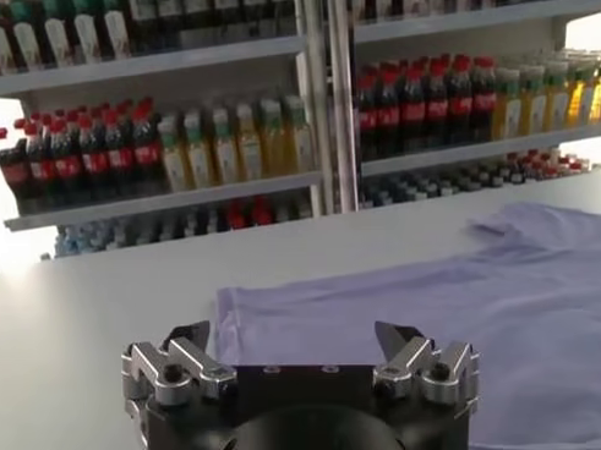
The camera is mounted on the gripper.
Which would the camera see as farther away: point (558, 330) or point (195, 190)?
point (195, 190)
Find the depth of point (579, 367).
321 mm
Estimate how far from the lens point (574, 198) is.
618 mm
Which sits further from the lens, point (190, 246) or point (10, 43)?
point (10, 43)
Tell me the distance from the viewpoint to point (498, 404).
295 mm
